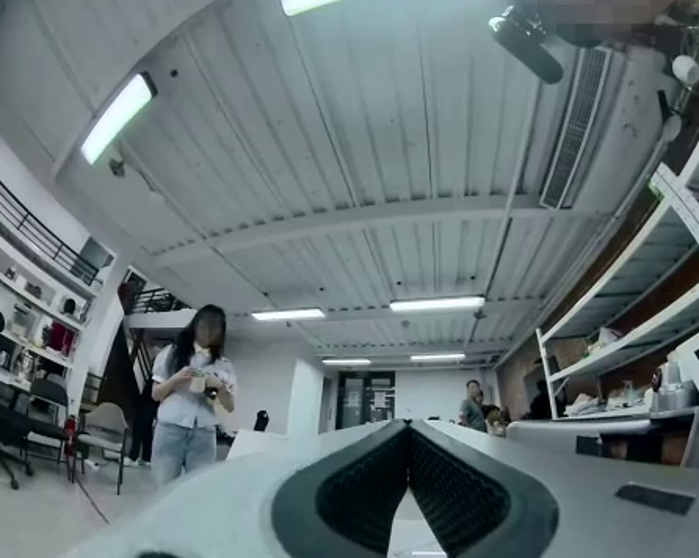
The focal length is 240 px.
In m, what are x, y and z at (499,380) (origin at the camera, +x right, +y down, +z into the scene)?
(3.778, 2.598, 4.917)

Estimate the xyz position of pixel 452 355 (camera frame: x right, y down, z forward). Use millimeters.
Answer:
(2314, 1744, 4871)

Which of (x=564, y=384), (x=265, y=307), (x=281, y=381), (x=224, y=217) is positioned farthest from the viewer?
(x=281, y=381)

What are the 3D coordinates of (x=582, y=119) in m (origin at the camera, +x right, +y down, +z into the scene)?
(1.459, -1.159, 0.965)

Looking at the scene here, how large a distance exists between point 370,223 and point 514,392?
5.095 meters

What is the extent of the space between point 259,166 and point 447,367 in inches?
227.57

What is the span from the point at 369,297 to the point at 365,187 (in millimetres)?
2028

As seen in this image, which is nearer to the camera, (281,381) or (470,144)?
(470,144)

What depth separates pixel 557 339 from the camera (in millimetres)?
1972

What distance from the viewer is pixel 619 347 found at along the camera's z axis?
866mm

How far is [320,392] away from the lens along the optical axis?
630.0 cm

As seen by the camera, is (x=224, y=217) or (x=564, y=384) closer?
(x=564, y=384)

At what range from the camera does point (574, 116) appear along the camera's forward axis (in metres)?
1.001

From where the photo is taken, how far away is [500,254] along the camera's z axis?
2606 millimetres

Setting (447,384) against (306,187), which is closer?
(306,187)

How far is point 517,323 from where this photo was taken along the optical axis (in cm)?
404.8

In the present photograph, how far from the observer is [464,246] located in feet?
8.545

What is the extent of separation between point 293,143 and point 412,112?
987 mm

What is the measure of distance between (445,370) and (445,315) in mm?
2428

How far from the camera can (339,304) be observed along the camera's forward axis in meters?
4.177

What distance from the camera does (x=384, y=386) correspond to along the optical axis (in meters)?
5.782

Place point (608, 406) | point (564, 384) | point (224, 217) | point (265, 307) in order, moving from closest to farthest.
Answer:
point (608, 406), point (564, 384), point (224, 217), point (265, 307)

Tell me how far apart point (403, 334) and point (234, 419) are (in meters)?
4.436
